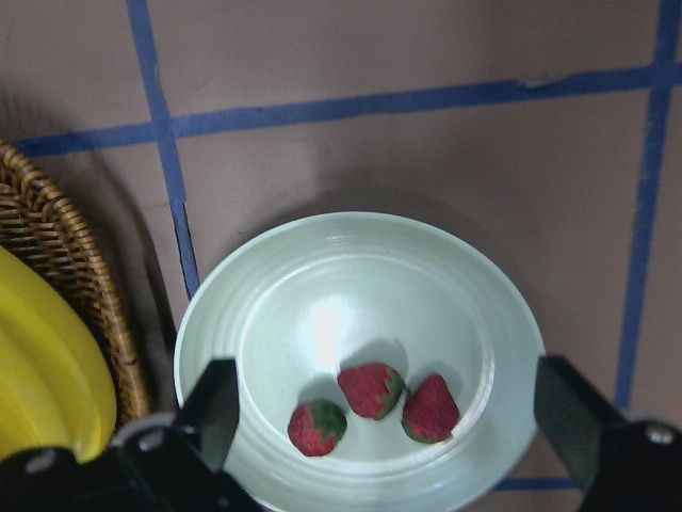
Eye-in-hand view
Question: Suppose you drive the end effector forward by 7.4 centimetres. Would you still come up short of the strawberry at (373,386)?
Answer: yes

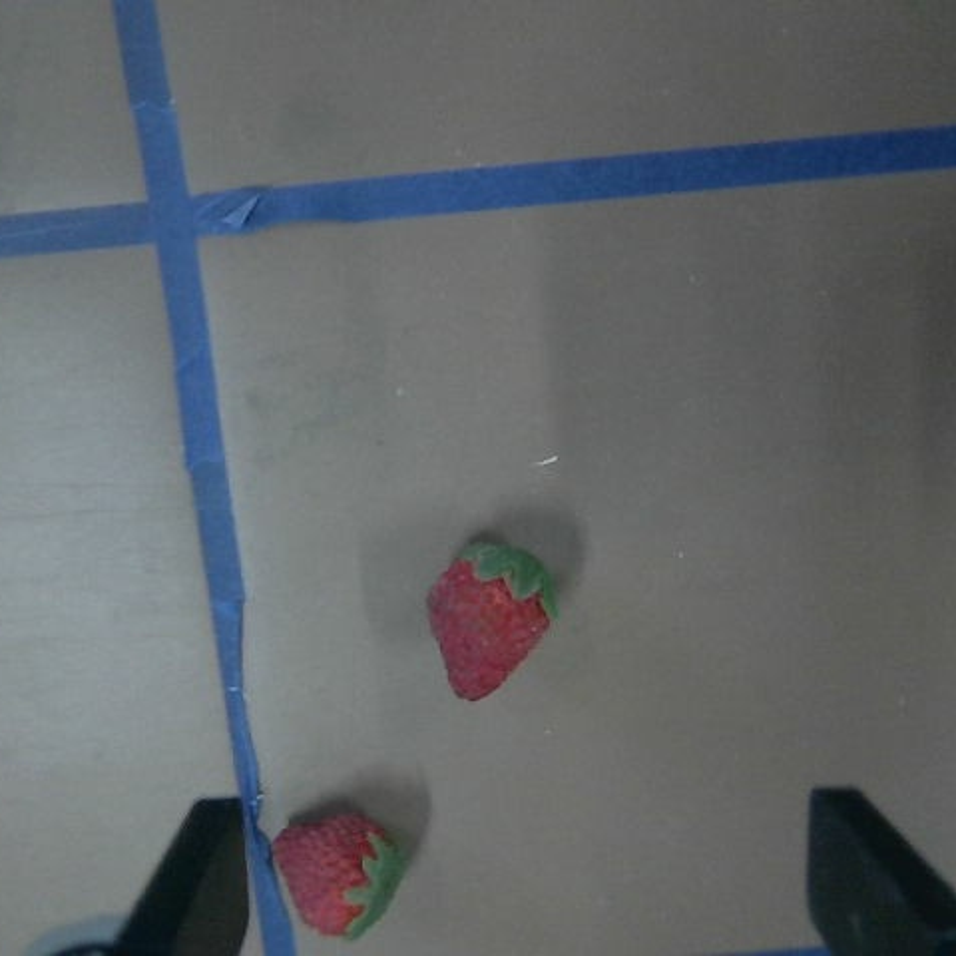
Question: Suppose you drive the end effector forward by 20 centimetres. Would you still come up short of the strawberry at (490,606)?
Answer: no

